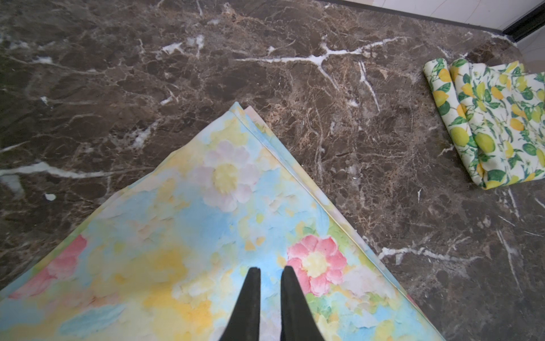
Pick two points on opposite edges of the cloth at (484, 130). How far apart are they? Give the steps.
Actual size ≈ 17.2 cm
Edges: (484, 64), (484, 188)
Apparent size = 188 − 64 = 124 px
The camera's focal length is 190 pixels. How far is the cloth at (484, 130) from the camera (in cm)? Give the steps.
Distance from the camera = focal length × actual size / apparent size = 190 × 17.2 / 124 = 26.4 cm
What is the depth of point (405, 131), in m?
0.246
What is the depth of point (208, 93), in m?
0.186
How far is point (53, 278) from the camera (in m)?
0.124
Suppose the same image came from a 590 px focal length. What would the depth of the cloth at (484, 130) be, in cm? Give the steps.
Distance from the camera = focal length × actual size / apparent size = 590 × 17.2 / 124 = 81.8 cm
